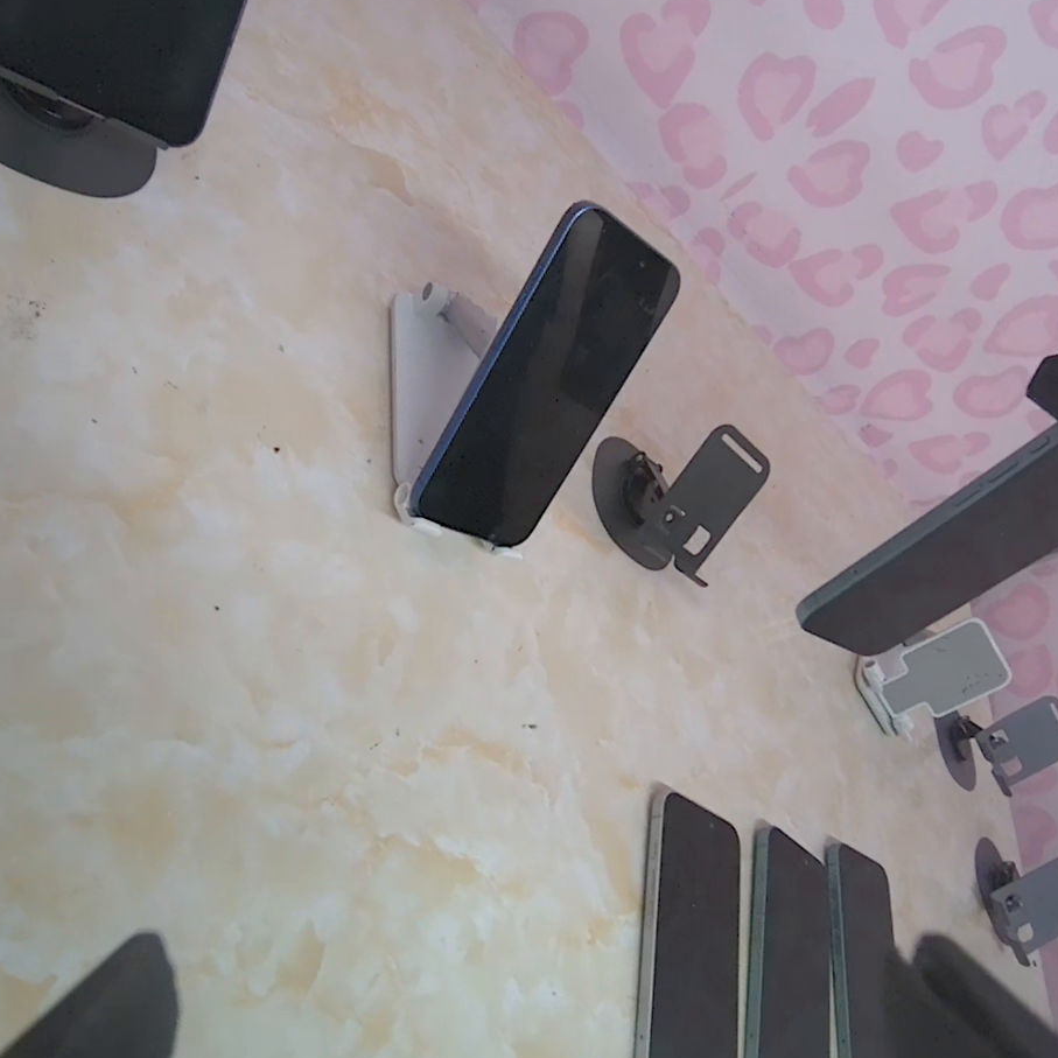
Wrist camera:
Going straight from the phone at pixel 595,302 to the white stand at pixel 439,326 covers 0.116 meters.
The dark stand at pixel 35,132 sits 0.304 meters from the camera.
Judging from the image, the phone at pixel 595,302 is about 0.145 meters long.
